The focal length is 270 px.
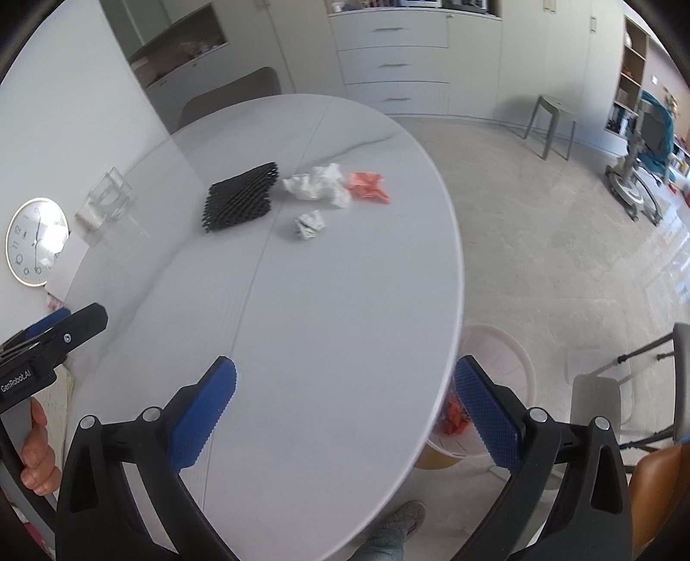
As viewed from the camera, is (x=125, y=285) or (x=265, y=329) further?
(x=125, y=285)

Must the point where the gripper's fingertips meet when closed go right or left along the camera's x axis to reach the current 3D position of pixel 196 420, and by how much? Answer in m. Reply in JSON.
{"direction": "left", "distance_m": 0.050}

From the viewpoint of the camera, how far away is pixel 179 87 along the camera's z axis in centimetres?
155.5

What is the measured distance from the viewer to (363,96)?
5.528 feet

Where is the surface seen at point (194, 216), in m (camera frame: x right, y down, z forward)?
(-0.270, -0.123, 0.416)

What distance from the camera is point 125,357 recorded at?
0.981 ft

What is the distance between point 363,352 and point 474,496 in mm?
923

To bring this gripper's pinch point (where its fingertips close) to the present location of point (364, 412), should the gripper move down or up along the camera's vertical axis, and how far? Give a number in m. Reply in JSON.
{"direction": "down", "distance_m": 0.080}

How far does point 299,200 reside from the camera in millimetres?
373

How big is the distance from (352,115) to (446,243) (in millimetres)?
388

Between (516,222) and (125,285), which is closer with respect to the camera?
(125,285)

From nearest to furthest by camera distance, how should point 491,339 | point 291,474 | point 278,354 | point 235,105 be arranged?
point 291,474 → point 278,354 → point 491,339 → point 235,105

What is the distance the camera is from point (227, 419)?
0.779ft

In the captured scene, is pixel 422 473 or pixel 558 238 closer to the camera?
pixel 422 473

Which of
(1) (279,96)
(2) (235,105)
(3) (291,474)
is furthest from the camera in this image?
(2) (235,105)

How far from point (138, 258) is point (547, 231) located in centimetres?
167.2

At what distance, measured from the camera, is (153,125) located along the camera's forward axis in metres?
0.764

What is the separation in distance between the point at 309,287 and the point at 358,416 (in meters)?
0.148

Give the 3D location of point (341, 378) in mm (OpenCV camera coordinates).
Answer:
(-3, 89, 242)

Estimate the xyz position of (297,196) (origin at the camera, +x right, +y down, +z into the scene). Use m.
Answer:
(-0.066, -0.124, 0.359)

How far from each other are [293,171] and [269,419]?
371 millimetres

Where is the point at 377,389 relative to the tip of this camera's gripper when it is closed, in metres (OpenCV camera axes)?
(0.030, 0.061, 0.102)

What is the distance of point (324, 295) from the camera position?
11.36 inches

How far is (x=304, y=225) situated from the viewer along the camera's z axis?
0.316 meters

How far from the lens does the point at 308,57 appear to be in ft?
4.637

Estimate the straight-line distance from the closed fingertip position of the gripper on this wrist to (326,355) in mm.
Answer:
132

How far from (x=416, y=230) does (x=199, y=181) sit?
1.505 ft
